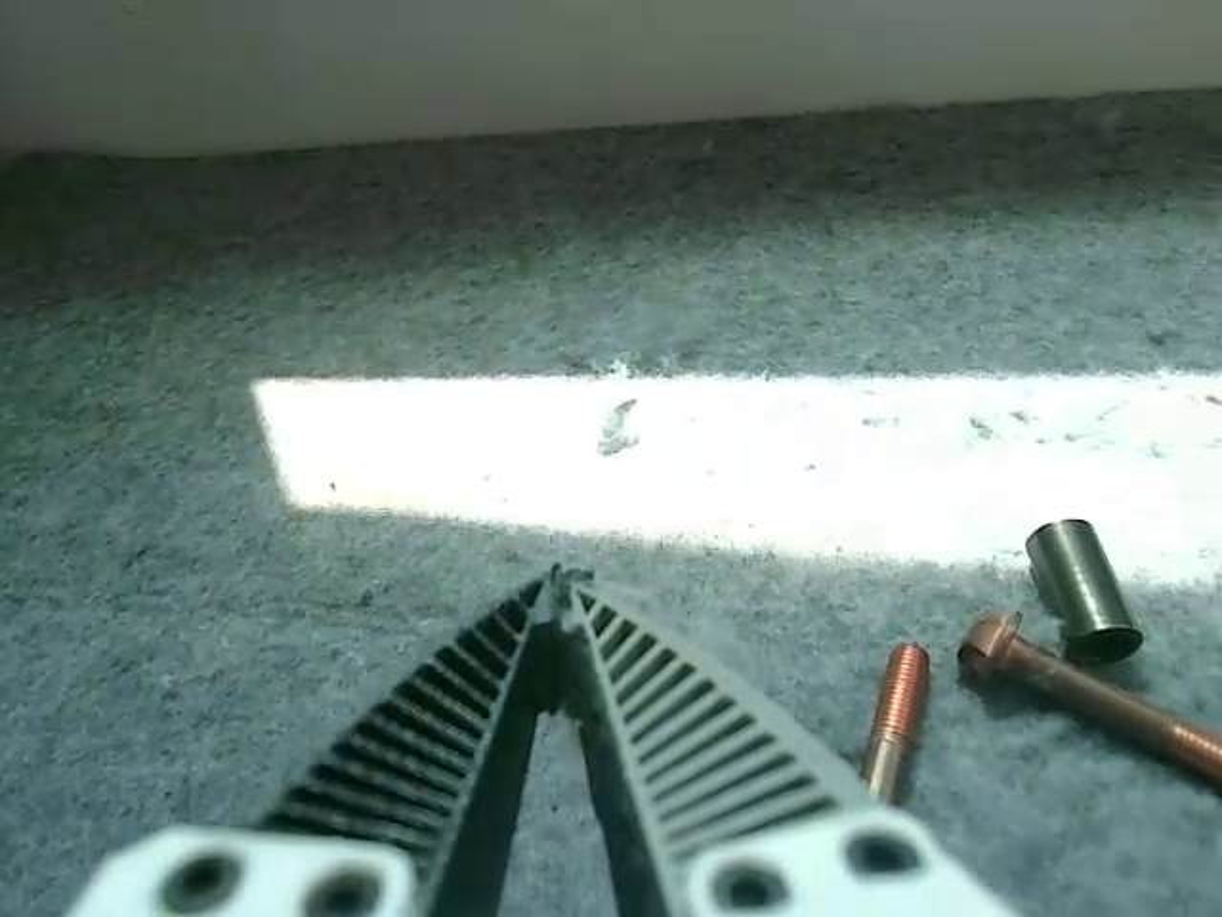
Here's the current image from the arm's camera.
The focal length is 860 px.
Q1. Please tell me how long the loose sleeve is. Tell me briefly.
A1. I'd guess 3.8cm.

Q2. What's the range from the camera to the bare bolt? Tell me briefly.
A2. It's about 21.3cm away.

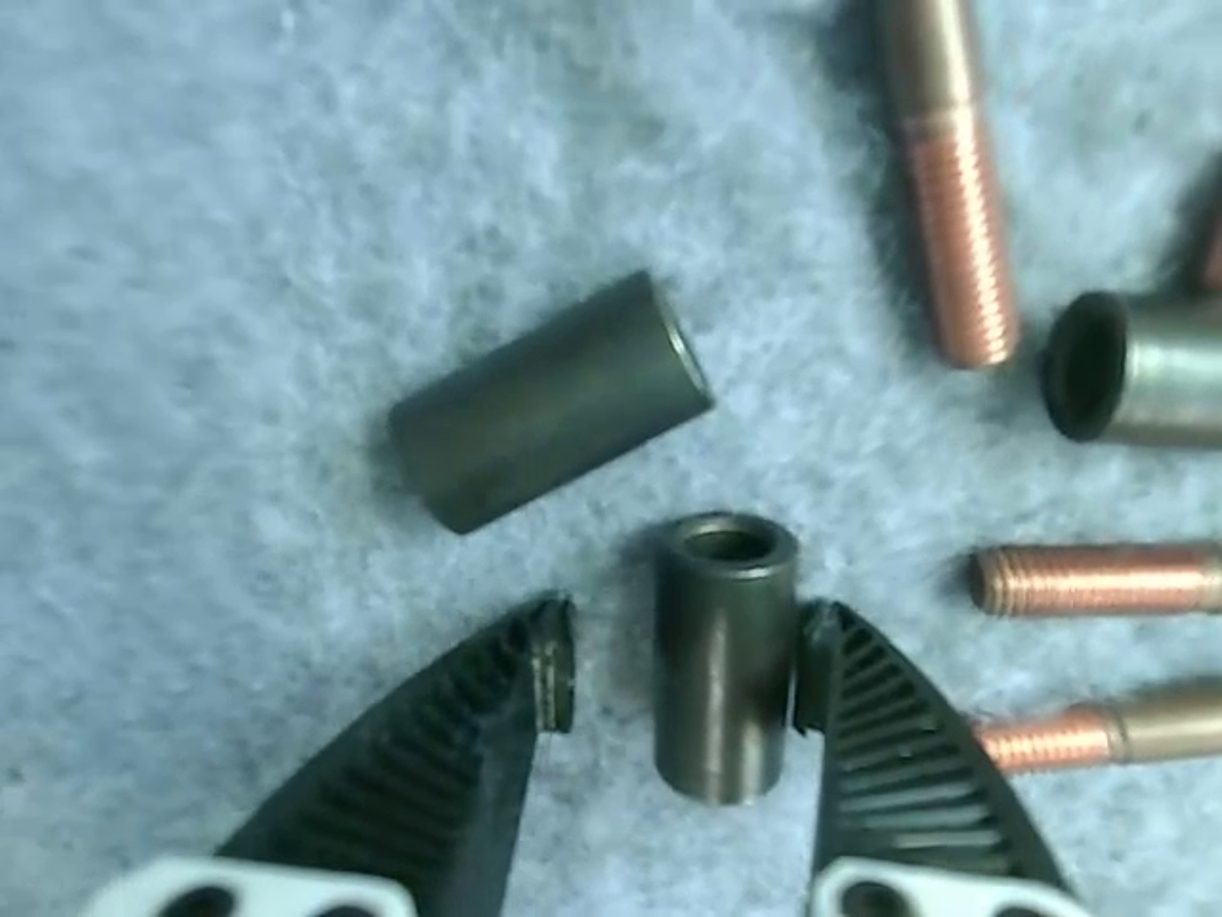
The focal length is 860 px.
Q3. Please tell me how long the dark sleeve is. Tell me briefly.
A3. I'd guess 3.7cm.

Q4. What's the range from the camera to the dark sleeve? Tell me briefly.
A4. It's about 10.4cm away.

